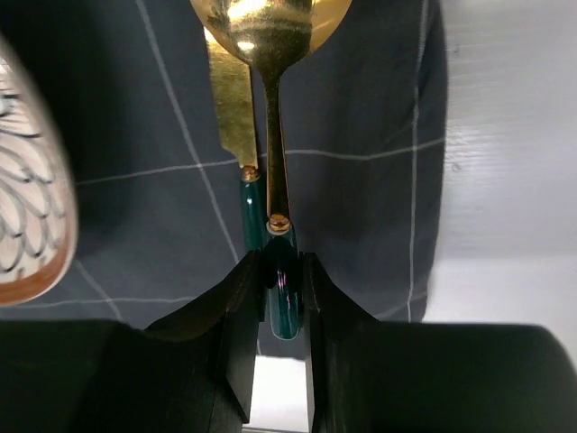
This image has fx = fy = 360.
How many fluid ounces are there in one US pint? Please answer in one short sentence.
There are 16 US fluid ounces in one US pint.
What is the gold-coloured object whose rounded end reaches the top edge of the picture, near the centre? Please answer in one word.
Spoon
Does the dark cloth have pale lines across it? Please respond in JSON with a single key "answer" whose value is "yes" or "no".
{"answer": "yes"}
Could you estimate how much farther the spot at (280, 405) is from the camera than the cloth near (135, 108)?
14.3 centimeters
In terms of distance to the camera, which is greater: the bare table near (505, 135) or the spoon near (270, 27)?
the bare table
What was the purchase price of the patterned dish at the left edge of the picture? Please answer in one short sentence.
The purchase price of the dish cannot be determined from the photo.
